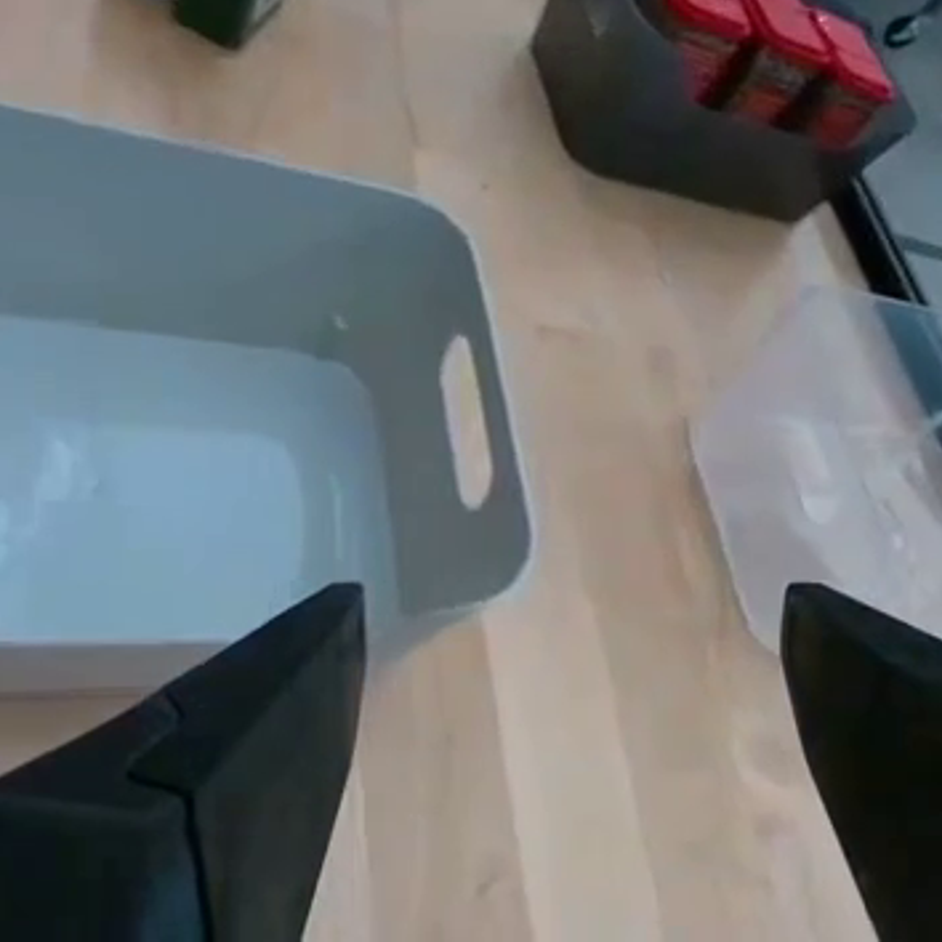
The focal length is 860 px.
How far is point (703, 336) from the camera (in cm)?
43.2
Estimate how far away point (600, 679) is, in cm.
30.4
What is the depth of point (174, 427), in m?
0.28
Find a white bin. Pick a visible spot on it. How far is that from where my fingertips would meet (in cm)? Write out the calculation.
Where the fingertips would meet: pixel (572, 614), depth ≈ 10.9 cm
White bin: pixel (41, 424), depth ≈ 26.4 cm
Forward = object depth - fingertip depth = 26.4 - 10.9 = 15.5 cm
Right of the fingertips ≈ -14.9 cm
Down from the fingertips ≈ -3.2 cm
Total distance = √(forward² + right² + down²) = √(15.5² + (-14.9)² + (-3.2)²) = 21.7 cm
